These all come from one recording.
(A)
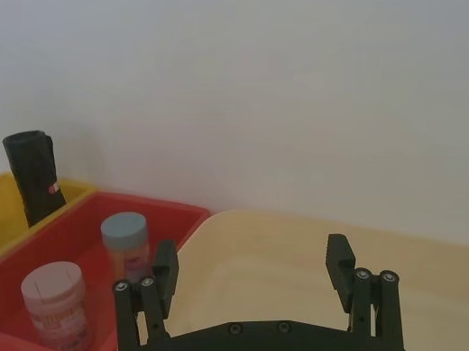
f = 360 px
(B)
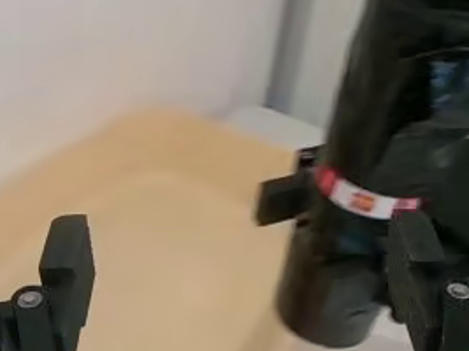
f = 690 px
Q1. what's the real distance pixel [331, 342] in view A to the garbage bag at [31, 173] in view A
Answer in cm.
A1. 42.2

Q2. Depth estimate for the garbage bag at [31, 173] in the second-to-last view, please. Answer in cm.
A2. 42.5

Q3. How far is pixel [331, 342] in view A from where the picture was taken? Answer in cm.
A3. 10.8

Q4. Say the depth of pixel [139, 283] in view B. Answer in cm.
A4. 62.3

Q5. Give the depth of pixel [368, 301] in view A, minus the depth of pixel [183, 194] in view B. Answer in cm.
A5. -61.2

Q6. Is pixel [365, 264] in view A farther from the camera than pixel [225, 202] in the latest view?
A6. no

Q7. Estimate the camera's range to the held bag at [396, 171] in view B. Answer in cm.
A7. 22.9

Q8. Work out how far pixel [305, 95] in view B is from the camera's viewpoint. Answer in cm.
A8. 112.1

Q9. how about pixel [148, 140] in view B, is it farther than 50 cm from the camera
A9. yes

